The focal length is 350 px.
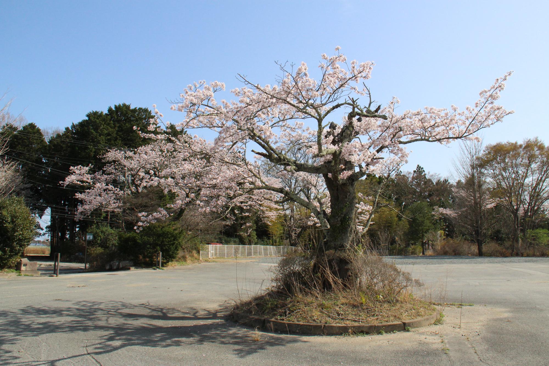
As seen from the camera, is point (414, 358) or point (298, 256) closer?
point (414, 358)

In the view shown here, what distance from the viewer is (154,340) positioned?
5.48 m

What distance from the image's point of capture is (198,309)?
8062 millimetres

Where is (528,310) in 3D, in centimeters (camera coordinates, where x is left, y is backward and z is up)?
(-521, -719, -263)

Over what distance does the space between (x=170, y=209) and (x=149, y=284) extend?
1113 cm

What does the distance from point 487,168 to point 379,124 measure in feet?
84.5

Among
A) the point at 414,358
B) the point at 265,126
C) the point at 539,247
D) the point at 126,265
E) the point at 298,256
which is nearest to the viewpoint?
the point at 414,358

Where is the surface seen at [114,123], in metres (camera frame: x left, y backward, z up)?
(16.58, -36.12, 6.10)

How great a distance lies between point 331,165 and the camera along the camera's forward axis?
7570 mm

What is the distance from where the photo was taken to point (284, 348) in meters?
5.07

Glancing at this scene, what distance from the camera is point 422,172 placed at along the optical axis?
58062mm

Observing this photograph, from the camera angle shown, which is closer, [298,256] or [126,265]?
[298,256]

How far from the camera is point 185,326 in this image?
645 cm

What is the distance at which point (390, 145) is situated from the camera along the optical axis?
25.8 feet

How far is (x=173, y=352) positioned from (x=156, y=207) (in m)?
18.8

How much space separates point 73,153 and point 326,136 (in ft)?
109

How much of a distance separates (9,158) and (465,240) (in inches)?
1810

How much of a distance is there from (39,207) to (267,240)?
24999 mm

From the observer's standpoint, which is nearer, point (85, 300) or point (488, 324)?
point (488, 324)

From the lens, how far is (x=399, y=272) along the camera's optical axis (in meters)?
6.94

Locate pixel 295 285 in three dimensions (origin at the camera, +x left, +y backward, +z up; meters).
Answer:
(-0.42, -6.96, -2.04)

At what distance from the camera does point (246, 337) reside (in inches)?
223

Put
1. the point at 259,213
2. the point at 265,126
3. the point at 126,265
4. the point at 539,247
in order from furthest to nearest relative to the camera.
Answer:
the point at 259,213
the point at 539,247
the point at 126,265
the point at 265,126
